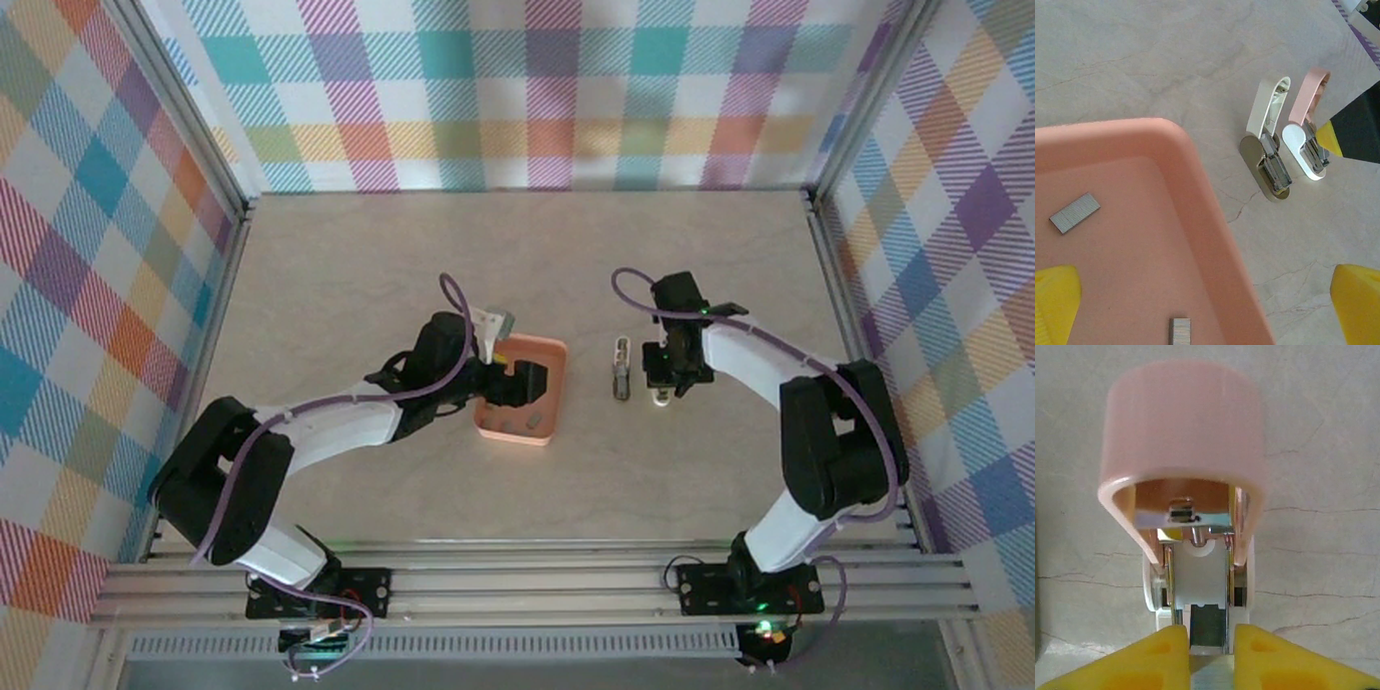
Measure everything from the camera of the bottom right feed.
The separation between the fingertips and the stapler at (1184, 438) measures 64mm.
